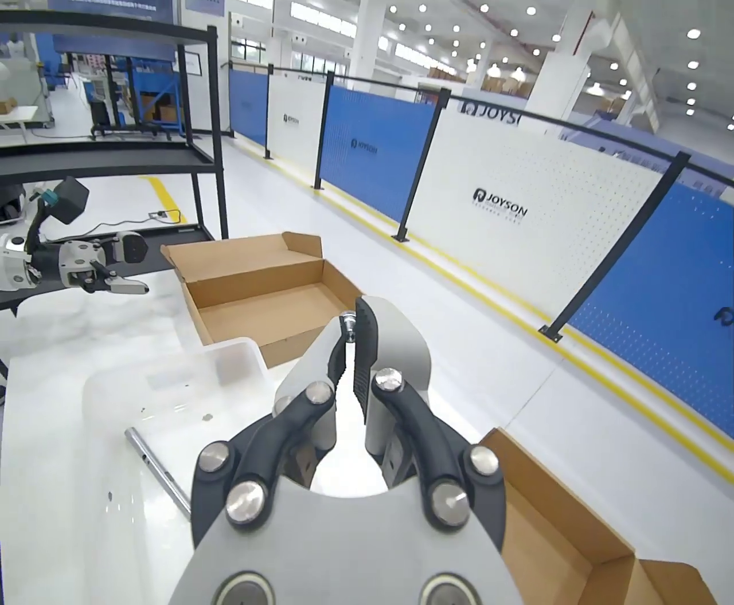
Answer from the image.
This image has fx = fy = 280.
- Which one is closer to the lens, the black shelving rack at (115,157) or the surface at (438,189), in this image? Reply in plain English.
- Weighing the black shelving rack at (115,157) against the surface at (438,189) for camera distance, the nearer is the black shelving rack at (115,157).
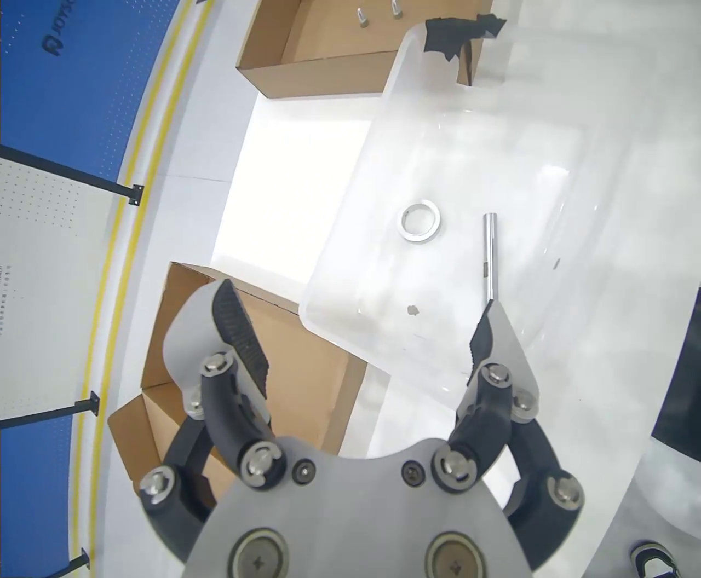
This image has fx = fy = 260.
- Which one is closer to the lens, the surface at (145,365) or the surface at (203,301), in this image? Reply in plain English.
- Weighing the surface at (145,365) against the surface at (203,301) for camera distance, the nearer is the surface at (203,301).
